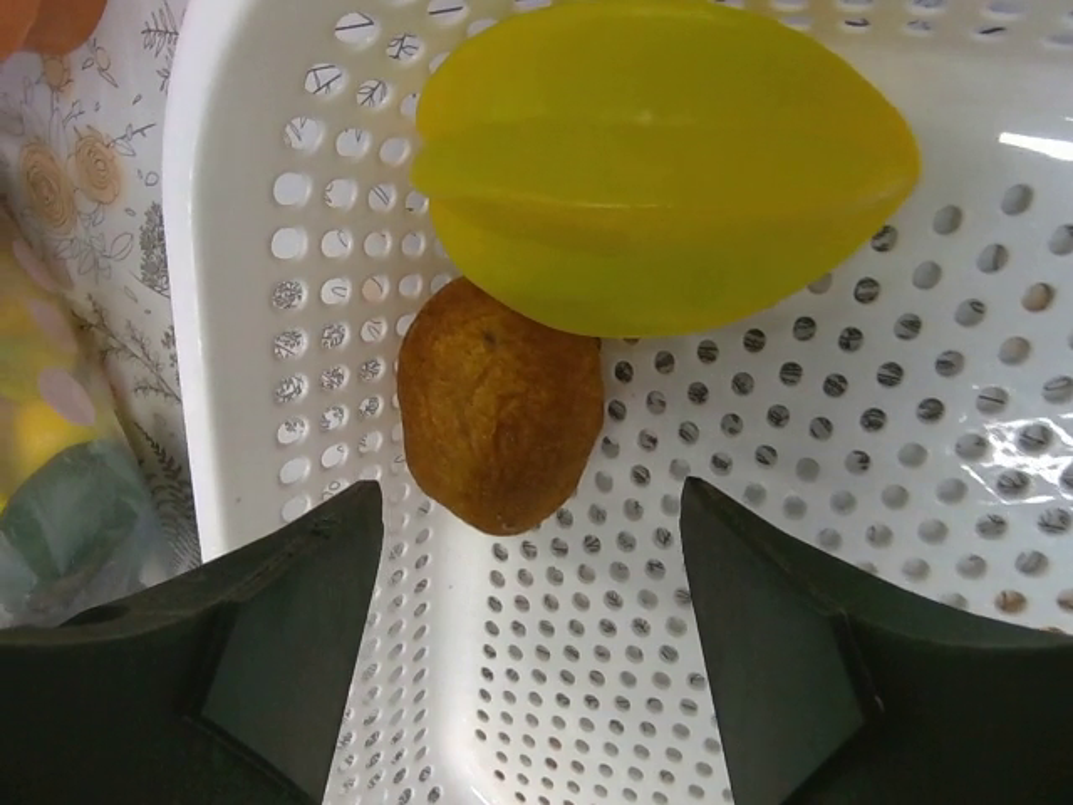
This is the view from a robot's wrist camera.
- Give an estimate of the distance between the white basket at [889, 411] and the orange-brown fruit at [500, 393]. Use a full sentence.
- The white basket at [889, 411] and the orange-brown fruit at [500, 393] sit about 9.3 cm from each other.
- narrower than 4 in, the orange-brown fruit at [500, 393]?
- Yes
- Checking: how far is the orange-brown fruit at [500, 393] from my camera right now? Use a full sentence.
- Looking through the camera, the orange-brown fruit at [500, 393] is about 15.4 cm away.
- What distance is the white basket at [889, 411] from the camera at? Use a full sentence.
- The white basket at [889, 411] is at a depth of 15.6 cm.
